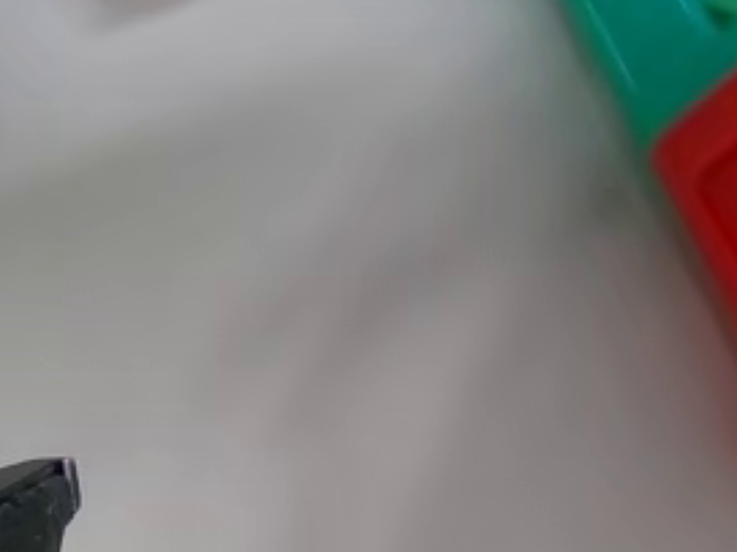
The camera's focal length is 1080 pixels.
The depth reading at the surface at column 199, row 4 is 32.5 centimeters.
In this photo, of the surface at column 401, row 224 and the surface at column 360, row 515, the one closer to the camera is the surface at column 360, row 515.
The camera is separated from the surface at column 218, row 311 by 25.4 centimeters.
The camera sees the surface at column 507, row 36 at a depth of 31.9 centimeters.
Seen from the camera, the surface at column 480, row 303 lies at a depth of 25.8 centimeters.
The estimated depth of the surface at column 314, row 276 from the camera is 26.2 centimeters.
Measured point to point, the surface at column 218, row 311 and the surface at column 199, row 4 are 11.3 centimeters apart.
